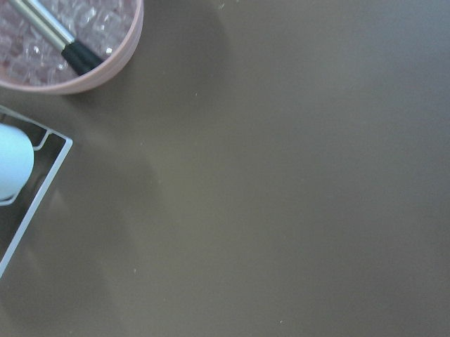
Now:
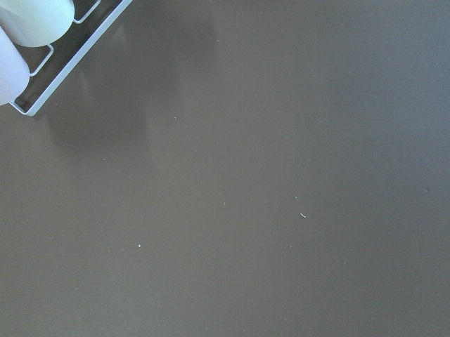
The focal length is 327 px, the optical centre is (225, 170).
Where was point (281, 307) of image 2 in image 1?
out of view
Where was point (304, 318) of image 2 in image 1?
out of view
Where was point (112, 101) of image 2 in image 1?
[65, 270]
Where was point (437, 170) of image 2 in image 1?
[414, 255]
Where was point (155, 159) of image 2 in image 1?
[123, 318]
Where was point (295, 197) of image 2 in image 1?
[278, 321]
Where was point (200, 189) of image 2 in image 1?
out of view
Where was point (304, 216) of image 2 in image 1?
out of view
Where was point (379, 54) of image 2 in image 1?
[323, 153]
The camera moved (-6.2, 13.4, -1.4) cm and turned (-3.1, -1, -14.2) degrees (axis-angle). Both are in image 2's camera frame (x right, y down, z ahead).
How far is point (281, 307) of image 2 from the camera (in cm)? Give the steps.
In image 1: out of view, so can't triangulate
Estimated depth ≈ 40.7 cm
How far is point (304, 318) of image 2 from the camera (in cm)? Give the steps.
In image 1: out of view, so can't triangulate
Estimated depth ≈ 40.7 cm
